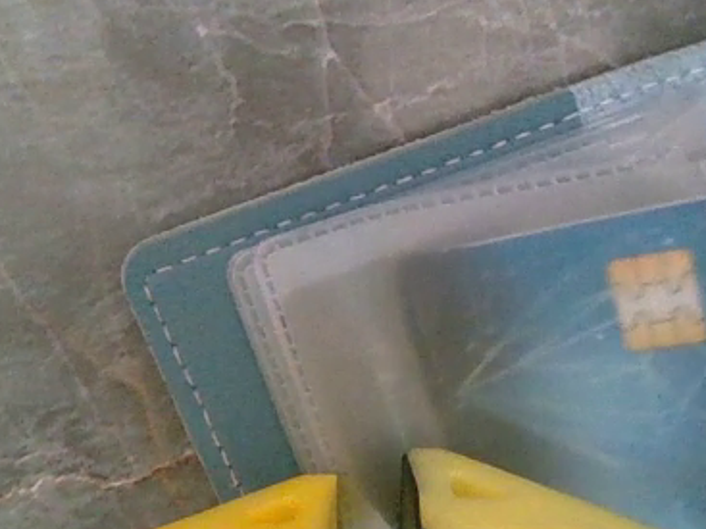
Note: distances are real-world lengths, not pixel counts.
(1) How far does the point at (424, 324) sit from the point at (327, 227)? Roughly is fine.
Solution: ~2 centimeters
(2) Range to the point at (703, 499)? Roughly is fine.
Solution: Estimated at 10 centimeters.
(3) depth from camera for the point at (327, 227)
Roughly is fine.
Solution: About 9 centimeters.
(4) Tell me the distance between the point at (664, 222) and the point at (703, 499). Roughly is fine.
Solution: Best guess: 4 centimeters.
